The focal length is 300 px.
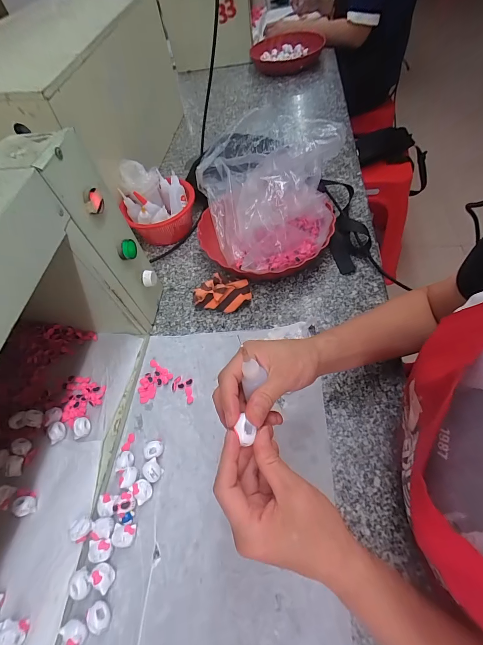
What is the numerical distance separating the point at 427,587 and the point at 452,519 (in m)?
0.19

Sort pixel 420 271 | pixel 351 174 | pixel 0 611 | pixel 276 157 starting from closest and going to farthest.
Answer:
pixel 0 611 → pixel 276 157 → pixel 351 174 → pixel 420 271

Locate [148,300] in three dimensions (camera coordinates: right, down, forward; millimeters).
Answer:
(-158, -37, 515)

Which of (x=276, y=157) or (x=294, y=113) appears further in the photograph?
(x=294, y=113)

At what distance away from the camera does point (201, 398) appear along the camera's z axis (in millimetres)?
445

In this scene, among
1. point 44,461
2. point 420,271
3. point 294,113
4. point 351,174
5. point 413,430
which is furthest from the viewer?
point 420,271

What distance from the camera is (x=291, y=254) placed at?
52.4 cm

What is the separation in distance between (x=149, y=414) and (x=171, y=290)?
232 millimetres

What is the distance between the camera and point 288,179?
47.8cm

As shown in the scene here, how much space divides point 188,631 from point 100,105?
109.3 centimetres

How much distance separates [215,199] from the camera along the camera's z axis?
618 millimetres

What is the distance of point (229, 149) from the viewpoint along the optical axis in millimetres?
613

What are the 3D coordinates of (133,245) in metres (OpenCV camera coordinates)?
(-0.152, -0.108, 0.429)

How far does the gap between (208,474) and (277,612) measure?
0.493 feet

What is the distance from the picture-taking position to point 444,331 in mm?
266

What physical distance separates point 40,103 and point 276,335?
46.8 centimetres

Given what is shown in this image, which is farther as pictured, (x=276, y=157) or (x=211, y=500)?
(x=276, y=157)

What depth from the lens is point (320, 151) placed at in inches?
21.45

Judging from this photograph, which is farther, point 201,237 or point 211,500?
point 201,237

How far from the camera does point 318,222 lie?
1.816 feet

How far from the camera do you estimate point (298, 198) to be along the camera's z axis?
513 millimetres

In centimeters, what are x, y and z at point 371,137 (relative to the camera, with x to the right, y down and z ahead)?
(46.4, -65.7, 108.2)

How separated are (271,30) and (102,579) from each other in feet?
5.11
